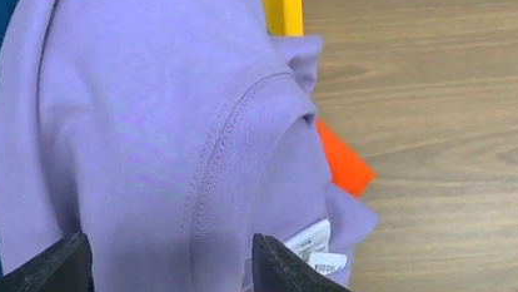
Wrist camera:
The picture puts the lavender cloth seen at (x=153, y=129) at a depth of 17 cm.
